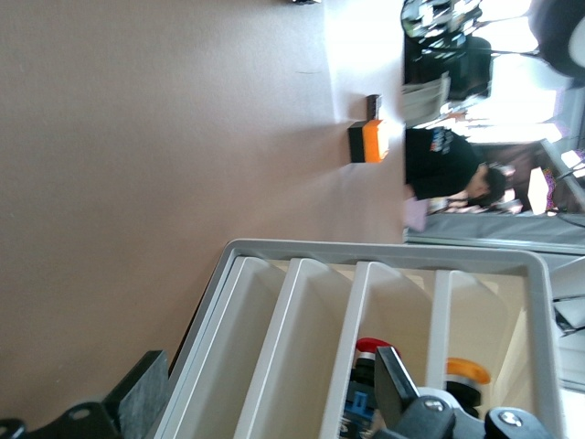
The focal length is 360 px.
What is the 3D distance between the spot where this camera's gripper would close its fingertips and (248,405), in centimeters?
14.0

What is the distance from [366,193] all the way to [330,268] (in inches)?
23.60

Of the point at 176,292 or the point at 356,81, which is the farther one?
the point at 356,81

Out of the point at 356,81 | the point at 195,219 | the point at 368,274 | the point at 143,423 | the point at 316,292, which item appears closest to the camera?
the point at 143,423

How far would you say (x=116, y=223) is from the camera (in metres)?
0.26

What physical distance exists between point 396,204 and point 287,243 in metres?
1.04

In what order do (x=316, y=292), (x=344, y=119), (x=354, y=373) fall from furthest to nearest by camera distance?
(x=344, y=119)
(x=316, y=292)
(x=354, y=373)

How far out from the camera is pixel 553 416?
8.33 inches

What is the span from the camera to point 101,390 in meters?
0.25

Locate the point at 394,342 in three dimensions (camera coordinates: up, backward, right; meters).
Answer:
(-0.119, -0.353, 0.099)

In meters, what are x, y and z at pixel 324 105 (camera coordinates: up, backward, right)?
(0.208, -0.625, 0.052)

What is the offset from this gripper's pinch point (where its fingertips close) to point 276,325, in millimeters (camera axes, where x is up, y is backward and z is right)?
(-27, -147, -6)

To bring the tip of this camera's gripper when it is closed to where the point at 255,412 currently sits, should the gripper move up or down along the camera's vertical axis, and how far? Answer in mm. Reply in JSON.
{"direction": "down", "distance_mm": 84}

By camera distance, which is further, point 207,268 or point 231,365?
point 207,268

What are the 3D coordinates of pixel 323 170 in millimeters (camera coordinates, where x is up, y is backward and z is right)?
(94, -633, 49)

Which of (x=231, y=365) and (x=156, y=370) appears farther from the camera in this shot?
(x=231, y=365)

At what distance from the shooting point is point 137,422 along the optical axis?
0.12m

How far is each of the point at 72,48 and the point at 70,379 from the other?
0.22 meters

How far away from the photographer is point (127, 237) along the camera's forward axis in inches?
10.62

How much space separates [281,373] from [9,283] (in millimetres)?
213

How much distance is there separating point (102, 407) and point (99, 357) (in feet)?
0.55

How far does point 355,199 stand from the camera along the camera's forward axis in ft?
2.71

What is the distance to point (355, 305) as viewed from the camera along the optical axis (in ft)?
0.96

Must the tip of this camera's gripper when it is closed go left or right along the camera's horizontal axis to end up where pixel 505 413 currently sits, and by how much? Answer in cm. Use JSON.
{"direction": "right", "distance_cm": 6.9}

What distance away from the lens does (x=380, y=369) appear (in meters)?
0.14

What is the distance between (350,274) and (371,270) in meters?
0.03

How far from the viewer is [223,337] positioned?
1.098 feet
